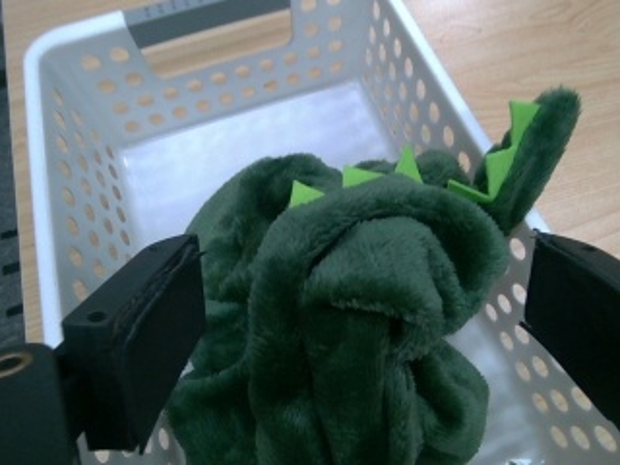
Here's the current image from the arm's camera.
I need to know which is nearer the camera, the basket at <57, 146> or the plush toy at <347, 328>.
plush toy

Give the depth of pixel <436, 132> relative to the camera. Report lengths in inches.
7.4

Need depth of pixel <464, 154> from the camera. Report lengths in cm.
17.2

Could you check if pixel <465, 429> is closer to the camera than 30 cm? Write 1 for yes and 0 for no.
1

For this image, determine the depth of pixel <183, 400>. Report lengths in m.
0.159

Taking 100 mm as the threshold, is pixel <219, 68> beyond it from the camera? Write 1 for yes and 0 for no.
1

